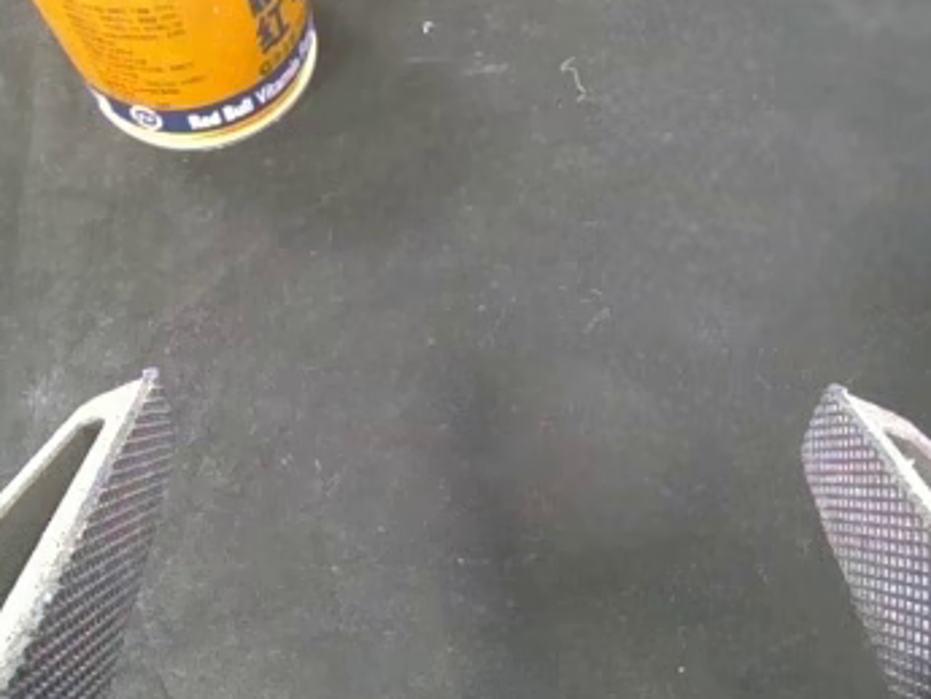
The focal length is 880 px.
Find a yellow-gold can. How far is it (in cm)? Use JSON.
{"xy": [165, 41], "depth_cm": 20.2}
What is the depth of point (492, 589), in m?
0.192
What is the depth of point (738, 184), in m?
0.216
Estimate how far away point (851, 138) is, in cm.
21.8
